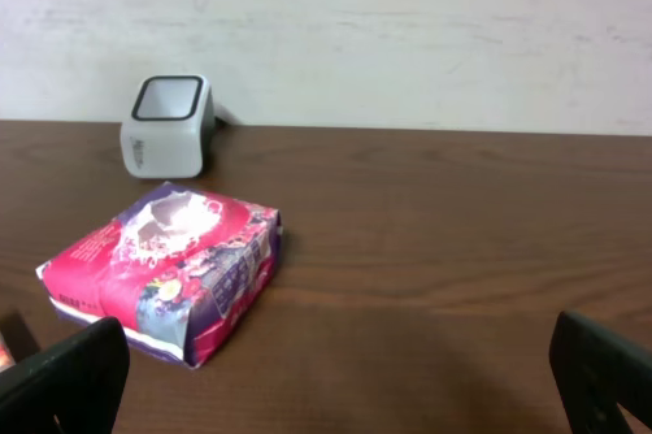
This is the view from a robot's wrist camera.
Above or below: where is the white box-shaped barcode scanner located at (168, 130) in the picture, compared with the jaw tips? In the picture, the white box-shaped barcode scanner located at (168, 130) is above the jaw tips.
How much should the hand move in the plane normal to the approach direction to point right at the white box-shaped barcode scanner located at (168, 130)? To center the white box-shaped barcode scanner located at (168, 130) on the tool axis, the gripper moves 17.8 cm left and 4.5 cm down.
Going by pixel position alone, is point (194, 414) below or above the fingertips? Point (194, 414) appears below the fingertips in the photo.
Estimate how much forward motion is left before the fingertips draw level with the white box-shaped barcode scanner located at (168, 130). Counting only the direction the gripper points, the white box-shaped barcode scanner located at (168, 130) is ahead of the jaw tips by 36.6 cm.
